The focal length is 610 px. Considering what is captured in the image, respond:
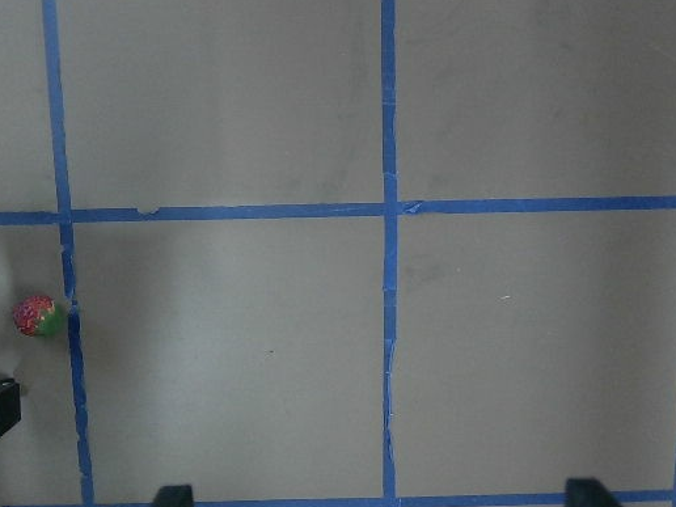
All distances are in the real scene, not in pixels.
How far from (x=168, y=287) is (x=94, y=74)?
0.165 meters

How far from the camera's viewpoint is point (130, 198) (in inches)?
18.00

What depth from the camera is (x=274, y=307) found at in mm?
468

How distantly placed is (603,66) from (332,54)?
0.199 metres

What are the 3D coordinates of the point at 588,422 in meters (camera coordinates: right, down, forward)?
(0.201, 0.136, 0.485)

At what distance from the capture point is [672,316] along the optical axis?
477 millimetres

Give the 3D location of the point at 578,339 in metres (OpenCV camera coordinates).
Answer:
(0.188, 0.068, 0.477)

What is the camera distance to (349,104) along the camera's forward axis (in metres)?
0.453

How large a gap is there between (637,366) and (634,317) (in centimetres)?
4.0

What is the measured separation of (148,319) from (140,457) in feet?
0.375

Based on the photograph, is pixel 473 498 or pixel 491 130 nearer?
pixel 491 130

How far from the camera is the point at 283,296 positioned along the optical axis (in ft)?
1.533

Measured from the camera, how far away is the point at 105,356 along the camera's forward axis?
0.469m

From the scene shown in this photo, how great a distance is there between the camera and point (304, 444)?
0.481 metres

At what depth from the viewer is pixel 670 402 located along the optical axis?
19.07 inches

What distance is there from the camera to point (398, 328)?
472 mm

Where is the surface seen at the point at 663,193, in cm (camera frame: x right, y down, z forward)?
(24.7, -4.6, 46.6)

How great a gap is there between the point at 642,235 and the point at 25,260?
0.472 metres

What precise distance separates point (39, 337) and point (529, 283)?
0.382 meters

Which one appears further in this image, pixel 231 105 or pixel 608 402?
pixel 608 402

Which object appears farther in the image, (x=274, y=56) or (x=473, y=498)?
(x=473, y=498)
